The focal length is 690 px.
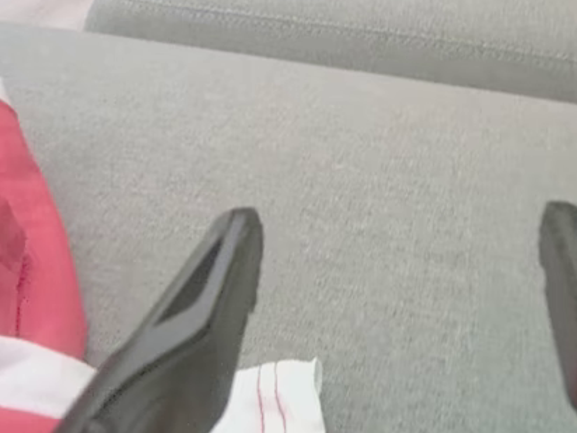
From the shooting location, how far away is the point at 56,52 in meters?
0.422

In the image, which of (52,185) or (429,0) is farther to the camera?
(429,0)

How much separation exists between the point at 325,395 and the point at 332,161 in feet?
0.417

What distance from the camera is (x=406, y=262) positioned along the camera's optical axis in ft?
0.819

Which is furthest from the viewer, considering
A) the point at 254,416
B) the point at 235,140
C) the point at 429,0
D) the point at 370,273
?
the point at 429,0

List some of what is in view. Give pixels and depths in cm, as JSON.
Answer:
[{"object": "leg hem", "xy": [279, 398], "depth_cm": 19.8}]

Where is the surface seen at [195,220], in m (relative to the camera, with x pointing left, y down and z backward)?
(0.035, 0.001, -0.273)

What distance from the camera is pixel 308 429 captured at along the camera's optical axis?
0.189 m

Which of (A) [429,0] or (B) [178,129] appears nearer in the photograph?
(B) [178,129]

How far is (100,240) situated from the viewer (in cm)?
26.5

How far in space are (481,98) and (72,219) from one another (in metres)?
0.225

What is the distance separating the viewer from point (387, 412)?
7.90 inches

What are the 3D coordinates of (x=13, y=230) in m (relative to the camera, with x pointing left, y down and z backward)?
(0.081, 0.004, -0.219)

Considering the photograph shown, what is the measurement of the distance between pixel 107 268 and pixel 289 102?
148 millimetres

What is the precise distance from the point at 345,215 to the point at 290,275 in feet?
0.134

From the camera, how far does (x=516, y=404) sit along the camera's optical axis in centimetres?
19.9

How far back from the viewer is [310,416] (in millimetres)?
192

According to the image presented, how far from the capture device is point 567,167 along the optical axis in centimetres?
30.4
